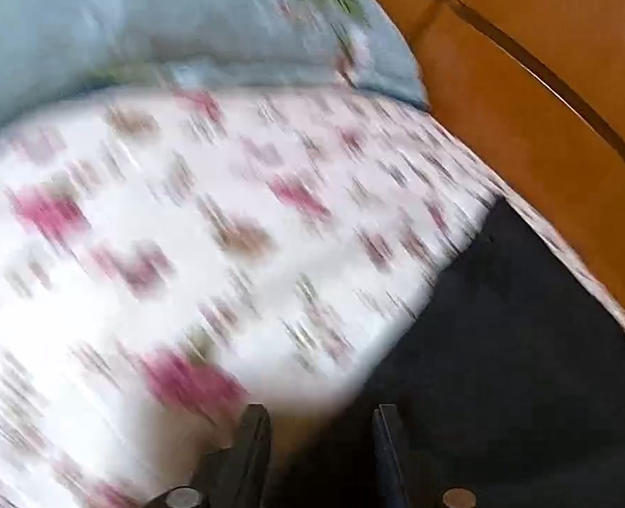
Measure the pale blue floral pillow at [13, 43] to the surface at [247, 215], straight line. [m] 0.178
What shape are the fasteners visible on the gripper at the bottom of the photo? The fasteners appear round.
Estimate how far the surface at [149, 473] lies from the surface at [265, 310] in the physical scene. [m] 0.073
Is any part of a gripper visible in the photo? Yes, two dark gripper fingers are visible at the bottom edge.
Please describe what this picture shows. The picture is a blurry view from above two dark gripper fingers, showing a black cloth item lying on white fabric with a pink floral pattern, with a pale blue item at the top left and an orange-brown surface at the upper right.
